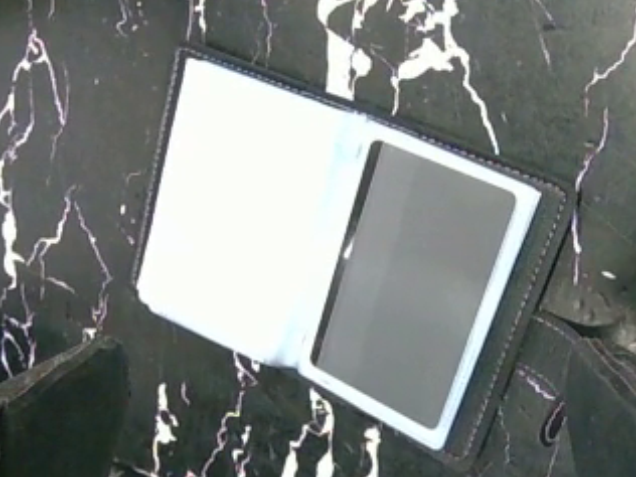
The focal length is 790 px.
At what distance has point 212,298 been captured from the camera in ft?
0.98

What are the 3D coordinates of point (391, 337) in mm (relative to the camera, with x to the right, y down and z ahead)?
(25, 34, 267)

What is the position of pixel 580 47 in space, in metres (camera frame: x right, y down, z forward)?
(0.078, -0.057, 0.232)

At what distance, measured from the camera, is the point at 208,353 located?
0.32 meters

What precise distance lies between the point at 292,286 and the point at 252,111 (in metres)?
0.06

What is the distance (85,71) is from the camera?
33.4cm

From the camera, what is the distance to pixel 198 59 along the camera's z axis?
0.962ft

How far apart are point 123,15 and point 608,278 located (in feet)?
0.69

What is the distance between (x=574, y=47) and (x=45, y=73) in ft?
0.73

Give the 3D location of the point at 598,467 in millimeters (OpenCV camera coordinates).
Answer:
(46, 37, 124)

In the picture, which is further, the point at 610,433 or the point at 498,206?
the point at 498,206

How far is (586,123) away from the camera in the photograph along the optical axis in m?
0.23

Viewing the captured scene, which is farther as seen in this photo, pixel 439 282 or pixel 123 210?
pixel 123 210

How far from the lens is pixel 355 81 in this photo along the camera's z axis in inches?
10.70

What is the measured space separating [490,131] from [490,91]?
0.041ft

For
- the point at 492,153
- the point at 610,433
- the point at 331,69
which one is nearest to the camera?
the point at 610,433

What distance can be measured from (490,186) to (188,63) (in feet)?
0.40

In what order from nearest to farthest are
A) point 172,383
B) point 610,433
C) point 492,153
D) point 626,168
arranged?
point 610,433, point 626,168, point 492,153, point 172,383

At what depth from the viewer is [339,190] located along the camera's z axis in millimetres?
271

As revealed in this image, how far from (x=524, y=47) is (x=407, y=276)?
8.2cm

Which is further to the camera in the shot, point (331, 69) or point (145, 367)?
point (145, 367)

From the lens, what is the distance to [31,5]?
1.132ft

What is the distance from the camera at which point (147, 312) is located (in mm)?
335
